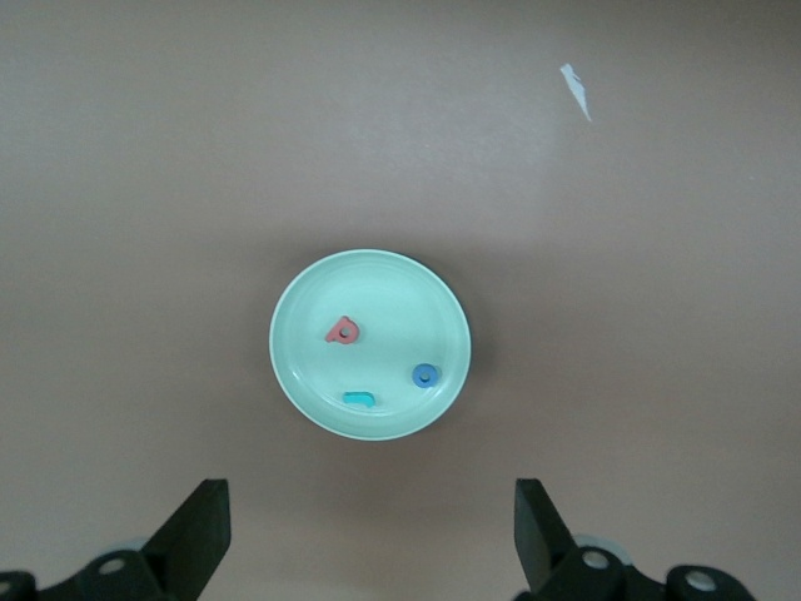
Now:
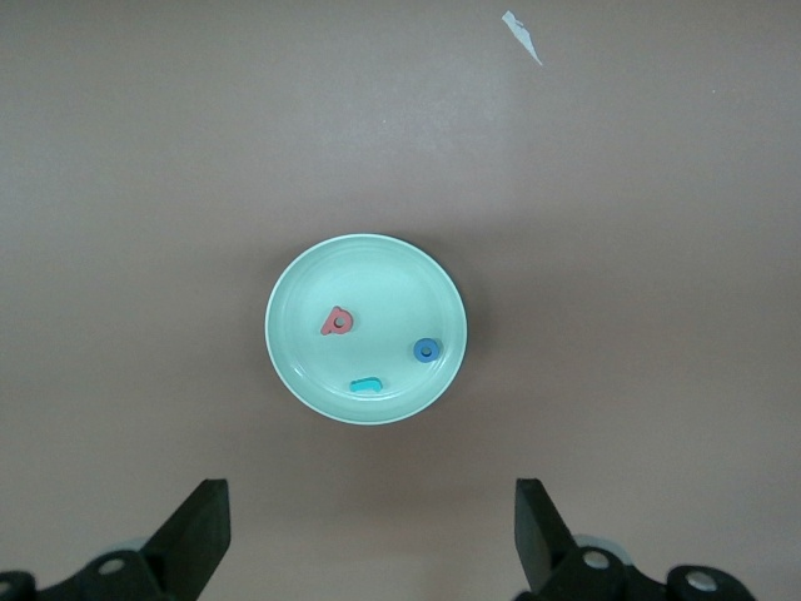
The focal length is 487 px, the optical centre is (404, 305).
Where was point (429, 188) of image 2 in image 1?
[459, 218]
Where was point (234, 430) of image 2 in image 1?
[220, 419]
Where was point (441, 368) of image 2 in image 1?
[436, 396]
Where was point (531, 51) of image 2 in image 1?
[582, 106]
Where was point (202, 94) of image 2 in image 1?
[254, 86]
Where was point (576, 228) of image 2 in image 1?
[594, 284]
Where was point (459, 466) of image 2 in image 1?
[436, 495]
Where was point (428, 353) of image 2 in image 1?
[426, 379]
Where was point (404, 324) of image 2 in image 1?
[409, 346]
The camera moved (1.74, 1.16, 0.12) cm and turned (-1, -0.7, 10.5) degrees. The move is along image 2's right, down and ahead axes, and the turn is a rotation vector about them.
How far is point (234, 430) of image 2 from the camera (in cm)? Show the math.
Same point in image 1: (220, 419)
Lens distortion: small
Without the rotation = (220, 419) rotated by (1, 0.7, -10.5) degrees = (250, 440)
Shift in x = 250 − 234 = 16 px
Pixels from centre = 250 − 404 = -154 px
Depth = (focal length × move right − pixels from centre × move ahead) ÷ shift = (487 × 1.74 − (-154) × 0.12) ÷ 16 = (847.38 − (-18.48)) ÷ 16 = 865.86 ÷ 16 = 54.1 cm
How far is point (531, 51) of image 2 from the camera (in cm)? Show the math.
Same point in image 1: (582, 106)
Lens distortion: small
Without the rotation = (582, 106) rotated by (1, 0.7, -10.5) degrees = (550, 65)
Shift in x = 550 − 531 = 19 px
Pixels from centre = 550 − 404 = 146 px
Depth = (focal length × move right − pixels from centre × move ahead) ÷ shift = (487 × 1.74 − 146 × 0.12) ÷ 19 = (847.38 − 17.52) ÷ 19 = 829.86 ÷ 19 = 43.7 cm
